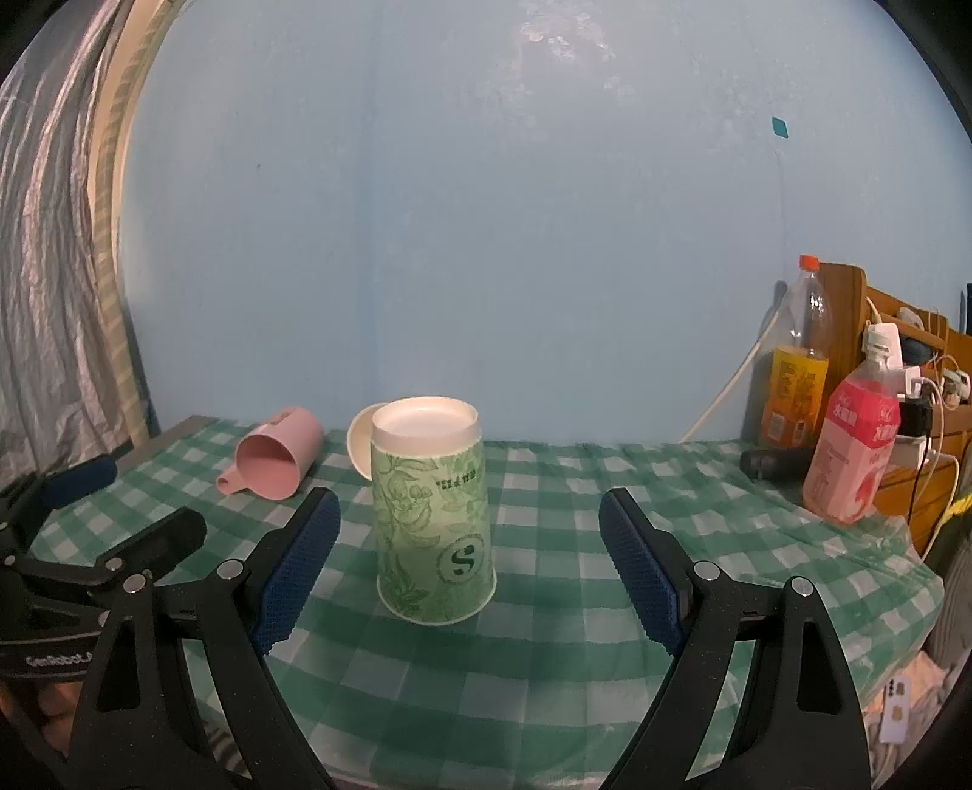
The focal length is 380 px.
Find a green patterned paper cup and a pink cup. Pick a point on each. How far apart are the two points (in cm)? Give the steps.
Green patterned paper cup: at (423, 465), depth ≈ 18.0 cm
Pink cup: at (274, 456), depth ≈ 38.5 cm
Offset in the image plane ≈ 20.7 cm
Depth offset = 38.5 − 18.0 = 20.5 cm
Total distance = √(offset in the image plane² + depth offset²) = √(20.7² + 20.5²) = 29.1 cm
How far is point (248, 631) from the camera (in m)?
0.05
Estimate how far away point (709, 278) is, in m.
0.39
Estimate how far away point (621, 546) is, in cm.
9.3
